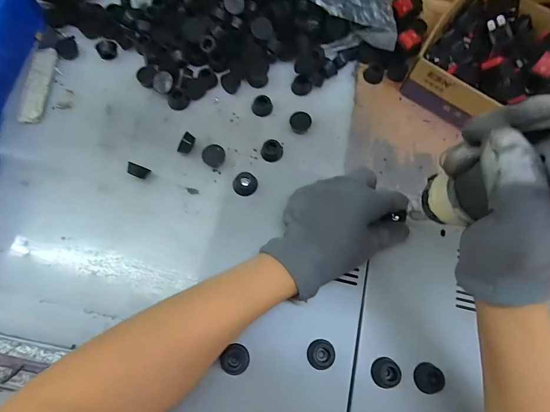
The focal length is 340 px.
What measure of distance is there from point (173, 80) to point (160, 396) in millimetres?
319

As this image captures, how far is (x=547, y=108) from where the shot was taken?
17.3 cm

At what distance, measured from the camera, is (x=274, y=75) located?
41.7cm

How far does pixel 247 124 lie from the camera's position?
398mm

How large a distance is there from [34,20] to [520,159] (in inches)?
20.17

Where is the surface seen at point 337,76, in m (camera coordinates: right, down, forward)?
(0.077, -0.160, 0.420)

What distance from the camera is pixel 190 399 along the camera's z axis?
11.43 inches

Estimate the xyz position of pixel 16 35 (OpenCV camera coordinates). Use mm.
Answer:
(-292, -192, 384)

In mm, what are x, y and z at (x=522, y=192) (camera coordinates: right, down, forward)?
(116, -6, 159)

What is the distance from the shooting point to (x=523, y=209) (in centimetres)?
16.2

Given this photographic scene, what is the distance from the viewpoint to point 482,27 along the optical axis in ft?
1.325

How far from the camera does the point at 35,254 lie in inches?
13.25

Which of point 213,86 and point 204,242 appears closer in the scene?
point 204,242

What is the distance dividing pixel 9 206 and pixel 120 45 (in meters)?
0.223

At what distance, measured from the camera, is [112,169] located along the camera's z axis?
37.3 centimetres

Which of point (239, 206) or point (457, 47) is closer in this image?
point (239, 206)

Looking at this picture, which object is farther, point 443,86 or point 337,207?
point 443,86

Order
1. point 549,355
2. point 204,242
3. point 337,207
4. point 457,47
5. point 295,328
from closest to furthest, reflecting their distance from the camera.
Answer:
point 549,355, point 337,207, point 295,328, point 204,242, point 457,47

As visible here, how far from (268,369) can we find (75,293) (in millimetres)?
198

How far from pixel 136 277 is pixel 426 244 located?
11.41 inches

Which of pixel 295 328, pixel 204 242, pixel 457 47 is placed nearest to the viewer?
pixel 295 328

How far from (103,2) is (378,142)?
1.265 feet

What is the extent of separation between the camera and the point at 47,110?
38.8 cm
